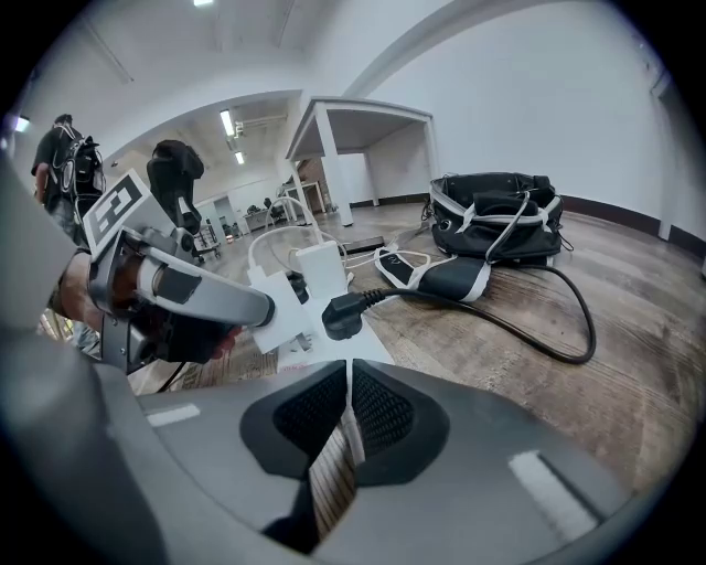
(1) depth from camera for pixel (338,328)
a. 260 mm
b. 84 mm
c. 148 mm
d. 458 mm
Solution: c.
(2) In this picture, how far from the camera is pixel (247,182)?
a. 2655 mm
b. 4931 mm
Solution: b.
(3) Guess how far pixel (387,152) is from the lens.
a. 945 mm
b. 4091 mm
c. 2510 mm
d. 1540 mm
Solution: d.
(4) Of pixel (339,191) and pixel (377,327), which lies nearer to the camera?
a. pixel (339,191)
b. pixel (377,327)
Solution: b.
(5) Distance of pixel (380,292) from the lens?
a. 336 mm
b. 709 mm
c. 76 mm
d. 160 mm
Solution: d.
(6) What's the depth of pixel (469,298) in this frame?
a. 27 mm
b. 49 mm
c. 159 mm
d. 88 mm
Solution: c.
